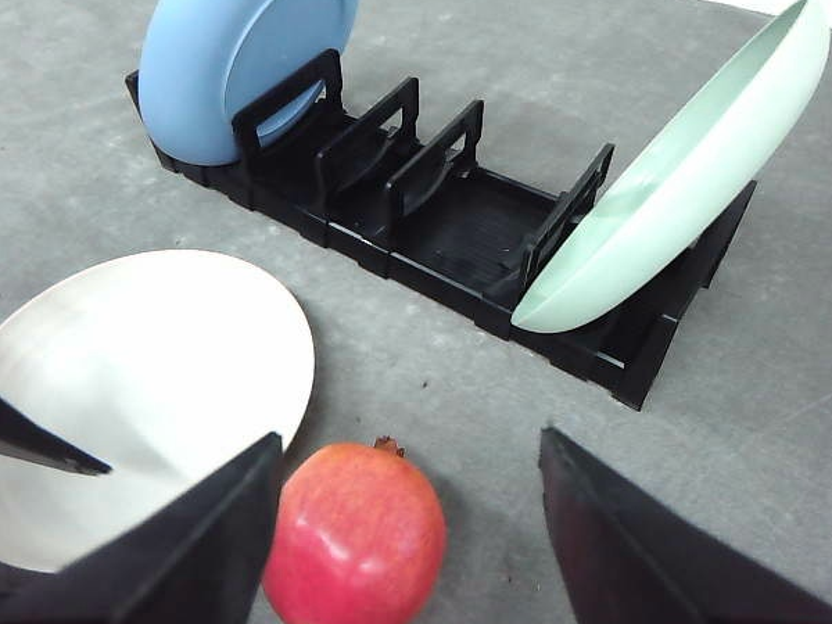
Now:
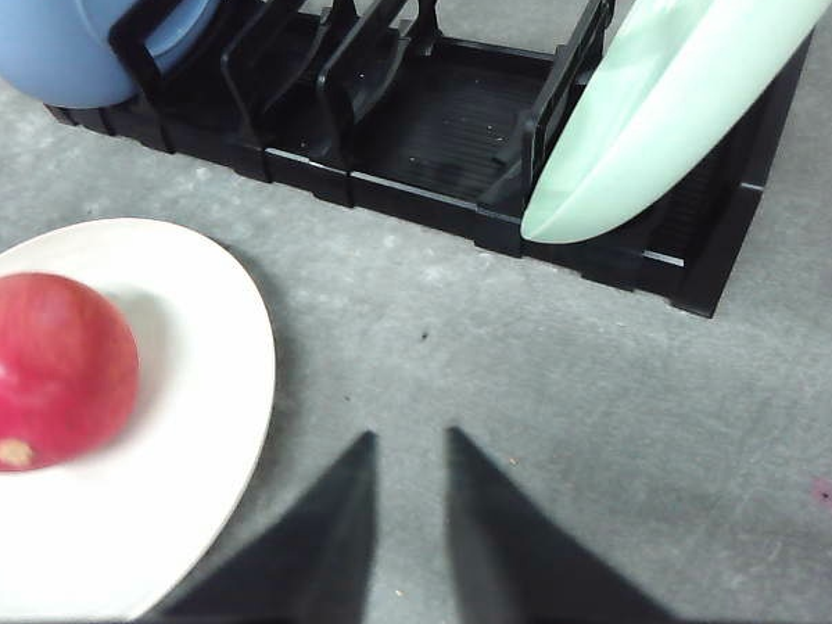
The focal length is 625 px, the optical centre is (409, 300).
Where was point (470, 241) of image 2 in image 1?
[472, 321]
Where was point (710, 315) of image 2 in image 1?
[638, 409]
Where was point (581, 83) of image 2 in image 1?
[574, 222]
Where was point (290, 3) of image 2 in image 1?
[373, 123]
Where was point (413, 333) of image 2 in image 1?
[417, 381]
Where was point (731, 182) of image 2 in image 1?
[656, 313]
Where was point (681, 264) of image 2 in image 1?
[622, 366]
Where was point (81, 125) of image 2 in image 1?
[181, 173]
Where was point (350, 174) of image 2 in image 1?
[390, 253]
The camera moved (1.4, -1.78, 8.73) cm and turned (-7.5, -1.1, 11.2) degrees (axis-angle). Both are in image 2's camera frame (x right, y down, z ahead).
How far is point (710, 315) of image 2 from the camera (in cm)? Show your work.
Match in image 1: (638, 409)
Lens distortion: small
Corrected for the turn = (638, 409) rotated by (7.5, 1.1, -11.2) degrees = (658, 280)
Shift in x = 658 − 710 = -52 px
Pixels from centre = 658 − 409 = 249 px
Depth = (focal length × move right − pixels from centre × move ahead) / shift = (625 × 1.4 − 249 × 8.73) / (-52) = (875 − 2173.77) / (-52) = -1298.77 / (-52) = 25.0 cm
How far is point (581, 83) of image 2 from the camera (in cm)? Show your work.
Match in image 1: (574, 222)
Lens distortion: small
Corrected for the turn = (574, 222) rotated by (7.5, 1.1, -11.2) degrees = (565, 104)
Shift in y = 104 − 83 = 21 px
Pixels from centre = 104 − 300 = -196 px
Depth = (focal length × move down − pixels from centre × move ahead) / shift = (625 × (-1.78) − (-196) × 8.73) / 21 = (-1112.5 − (-1711.08)) / 21 = 598.58 / 21 = 28.5 cm
